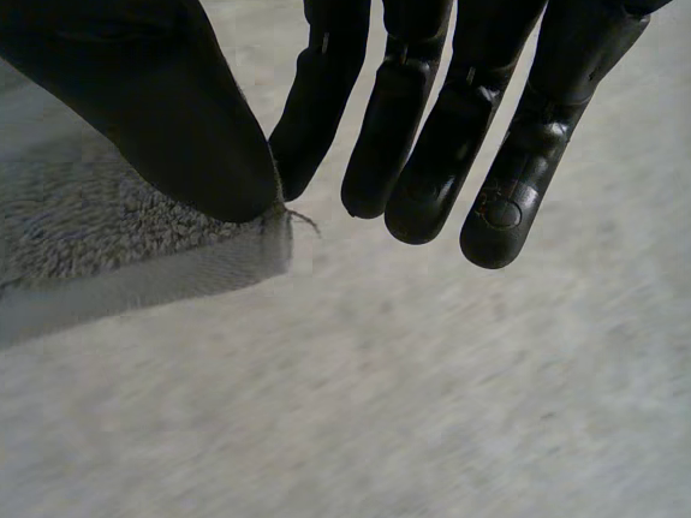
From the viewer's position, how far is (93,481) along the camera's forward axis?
486 mm

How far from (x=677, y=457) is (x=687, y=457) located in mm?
26

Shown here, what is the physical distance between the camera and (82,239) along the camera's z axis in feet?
1.638

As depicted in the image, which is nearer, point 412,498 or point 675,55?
point 412,498

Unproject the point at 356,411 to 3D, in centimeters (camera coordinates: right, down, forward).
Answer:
(1.3, 18.9, 58.8)

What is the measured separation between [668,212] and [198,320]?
0.790m

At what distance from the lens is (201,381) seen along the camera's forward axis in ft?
1.735

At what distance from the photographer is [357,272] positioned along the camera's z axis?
60.3cm

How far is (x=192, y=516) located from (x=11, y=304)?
0.960 feet

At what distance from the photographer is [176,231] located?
1.742 feet

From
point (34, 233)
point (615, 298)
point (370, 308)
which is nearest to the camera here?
point (34, 233)

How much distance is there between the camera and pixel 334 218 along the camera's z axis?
0.598 meters

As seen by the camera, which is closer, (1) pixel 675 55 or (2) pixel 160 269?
(2) pixel 160 269

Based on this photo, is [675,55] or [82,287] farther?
[675,55]

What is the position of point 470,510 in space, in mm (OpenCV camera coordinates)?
(167, 337, 633)

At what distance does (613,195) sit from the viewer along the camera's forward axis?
0.767 meters

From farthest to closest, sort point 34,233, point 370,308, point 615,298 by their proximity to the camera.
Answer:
point 615,298, point 370,308, point 34,233

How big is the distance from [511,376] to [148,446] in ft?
1.567

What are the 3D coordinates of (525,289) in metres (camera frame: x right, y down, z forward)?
(0.264, 0.044, 0.692)

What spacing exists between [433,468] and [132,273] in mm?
443

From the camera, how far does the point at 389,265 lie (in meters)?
0.619

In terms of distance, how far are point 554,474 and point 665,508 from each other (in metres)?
0.236

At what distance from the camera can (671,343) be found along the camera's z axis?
787 mm
